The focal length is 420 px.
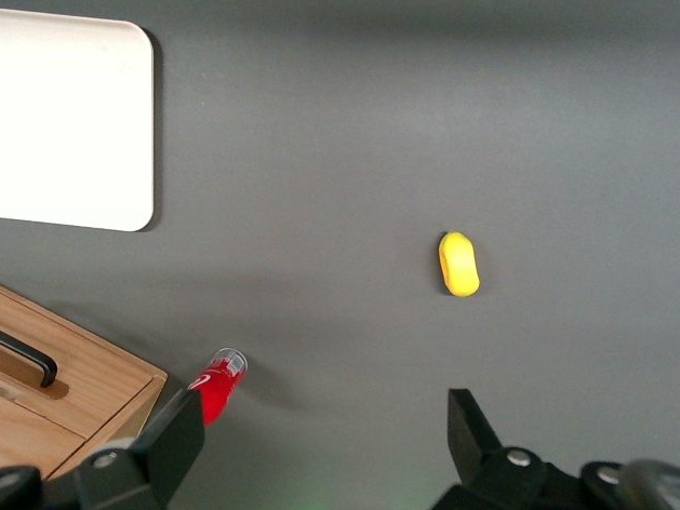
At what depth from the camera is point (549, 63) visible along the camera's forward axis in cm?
50.6

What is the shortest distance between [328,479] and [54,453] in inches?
15.40

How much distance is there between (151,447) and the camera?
10.7cm

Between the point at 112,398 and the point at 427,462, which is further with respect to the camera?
the point at 427,462

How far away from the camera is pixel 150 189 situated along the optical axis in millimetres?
567

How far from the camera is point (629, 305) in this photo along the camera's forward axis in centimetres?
57.0

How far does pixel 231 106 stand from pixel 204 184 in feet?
0.356

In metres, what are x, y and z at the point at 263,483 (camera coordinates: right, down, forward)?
(-0.124, 0.370, 0.671)

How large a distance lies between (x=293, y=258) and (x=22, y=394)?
0.350 meters

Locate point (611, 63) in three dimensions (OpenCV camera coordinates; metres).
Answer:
(0.334, -0.237, 0.502)

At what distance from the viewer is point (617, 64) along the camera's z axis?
0.502m

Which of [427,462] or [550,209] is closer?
[550,209]

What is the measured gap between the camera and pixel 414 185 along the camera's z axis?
0.548 m

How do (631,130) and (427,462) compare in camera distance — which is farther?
(427,462)

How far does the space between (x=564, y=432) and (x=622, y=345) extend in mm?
159

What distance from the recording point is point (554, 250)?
1.831 feet

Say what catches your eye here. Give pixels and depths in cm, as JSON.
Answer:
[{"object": "tray", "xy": [71, 122], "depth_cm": 55.3}, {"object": "coke bottle", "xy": [217, 384], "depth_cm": 52.3}, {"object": "lemon", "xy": [458, 264], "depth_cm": 51.7}]

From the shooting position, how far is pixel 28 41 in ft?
1.746
